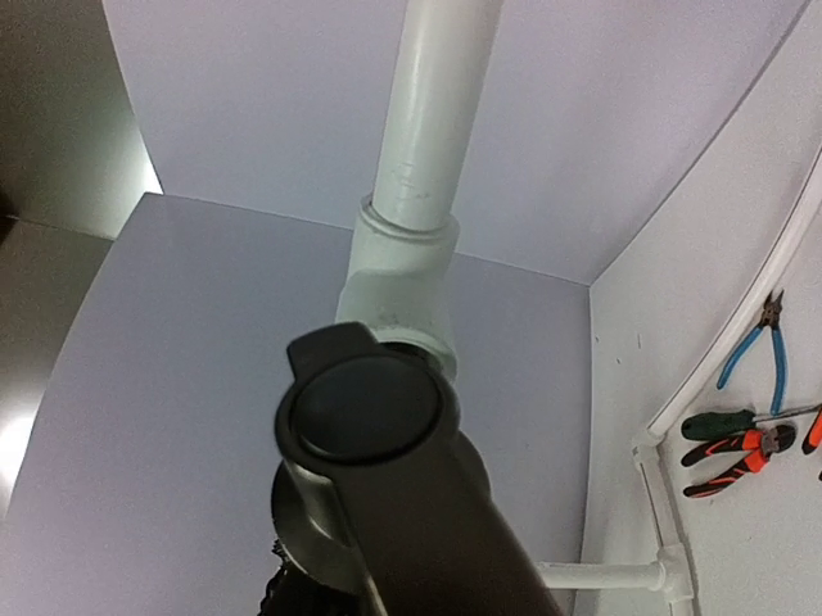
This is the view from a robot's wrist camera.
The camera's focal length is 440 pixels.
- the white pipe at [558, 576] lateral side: right
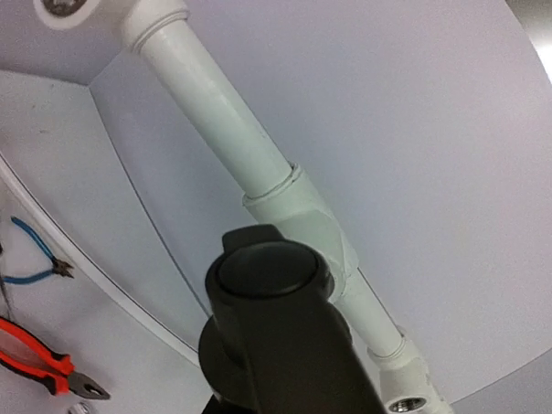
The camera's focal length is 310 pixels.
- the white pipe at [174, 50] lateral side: left
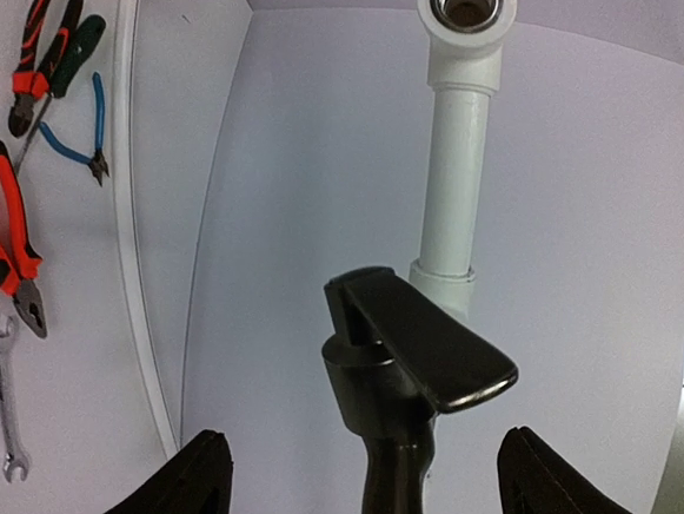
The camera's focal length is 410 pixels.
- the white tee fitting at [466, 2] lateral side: right
